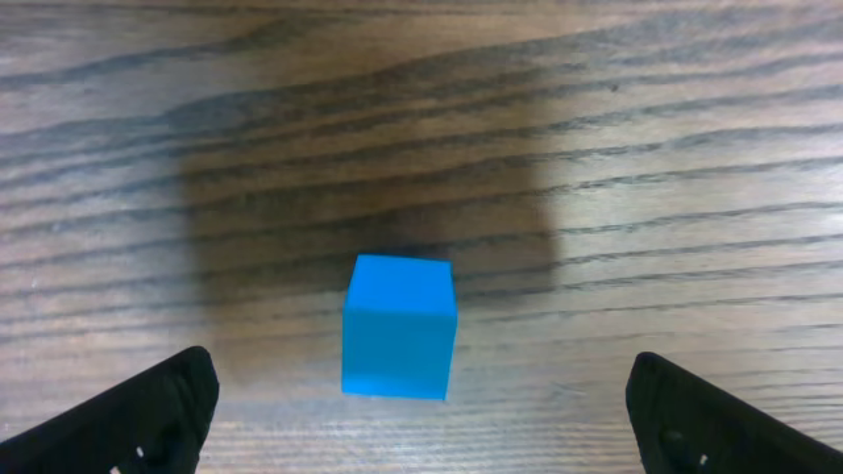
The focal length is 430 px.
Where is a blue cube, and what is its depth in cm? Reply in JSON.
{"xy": [399, 328], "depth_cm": 9.6}
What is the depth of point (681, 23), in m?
0.10
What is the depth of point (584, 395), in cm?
13.9
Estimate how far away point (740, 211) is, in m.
0.11
